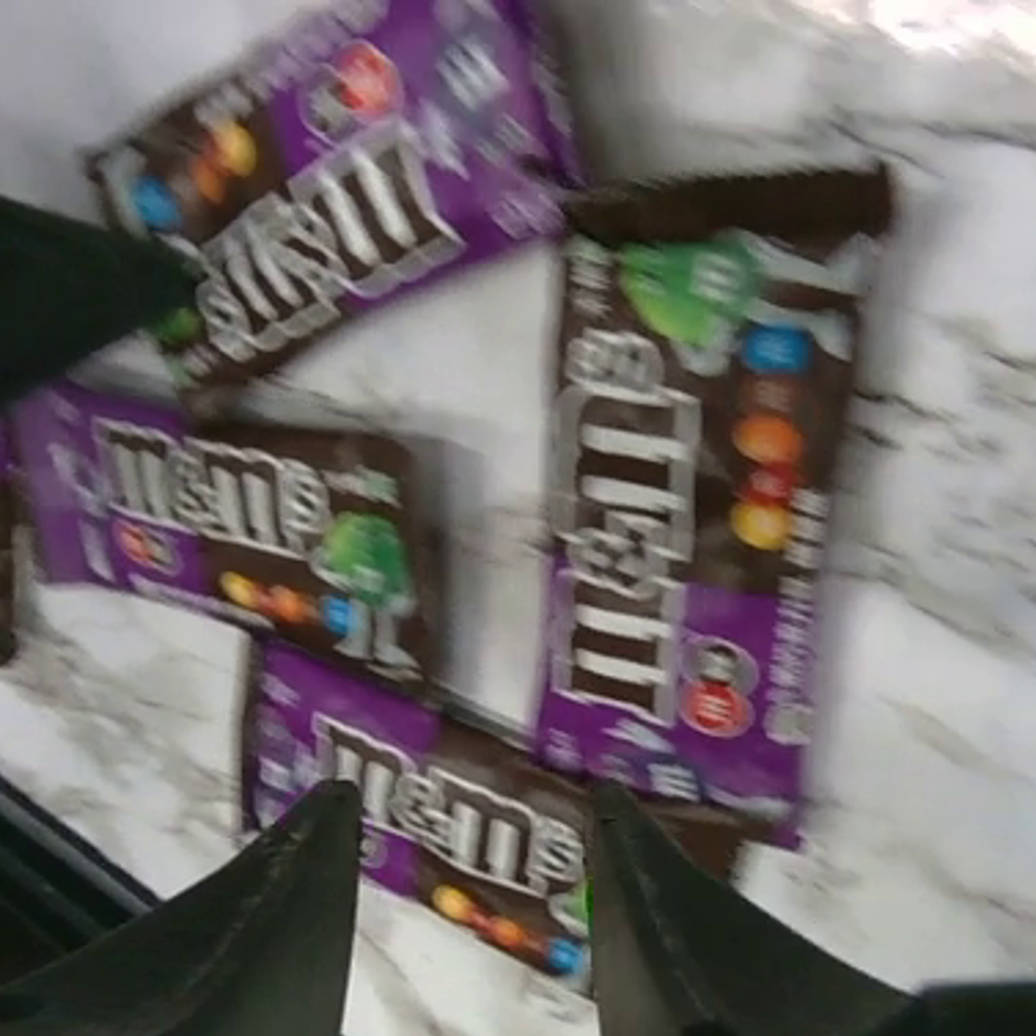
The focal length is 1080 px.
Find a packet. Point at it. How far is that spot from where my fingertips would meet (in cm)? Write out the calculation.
Where the fingertips would meet: pixel (468, 808), depth: about 14.9 cm
Packet: pixel (710, 289), depth: about 16.8 cm
Forward = object depth - fingertip depth = 16.8 - 14.9 = 1.9 cm
Right of the fingertips: about 3.7 cm
Down from the fingertips: about -7.8 cm
Total distance = sqrt(forward^2 + right^2 + down^2) = sqrt(1.9^2 + 3.7^2 + (-7.8)^2) = 8.8 cm
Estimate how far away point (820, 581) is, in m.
0.194
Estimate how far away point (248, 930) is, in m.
0.093
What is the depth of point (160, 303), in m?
0.230
